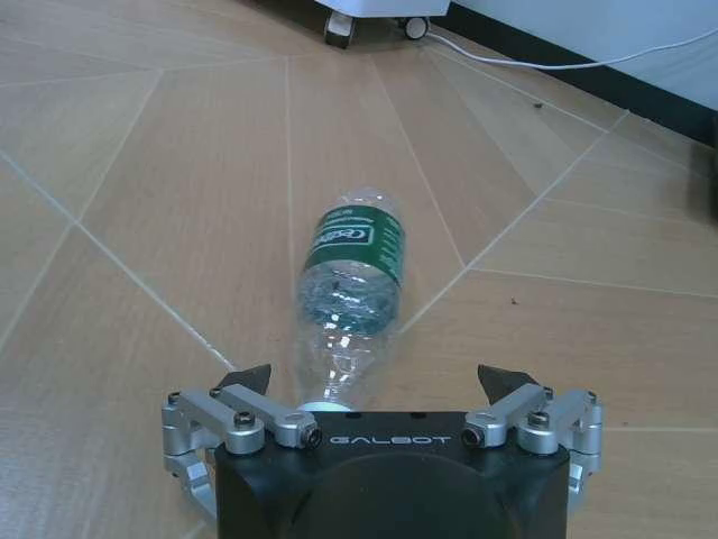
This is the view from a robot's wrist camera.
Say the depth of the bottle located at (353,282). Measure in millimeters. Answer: It's roughly 230 millimeters from the lens.
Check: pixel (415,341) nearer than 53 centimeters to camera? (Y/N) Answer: Y
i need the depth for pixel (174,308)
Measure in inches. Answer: Roughly 10.1 inches.
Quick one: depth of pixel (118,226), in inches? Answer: Estimated at 11.6 inches.
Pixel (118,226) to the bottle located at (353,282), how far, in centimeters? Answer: It's about 17.5 centimeters.
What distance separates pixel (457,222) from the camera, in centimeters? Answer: 41.0 centimeters.
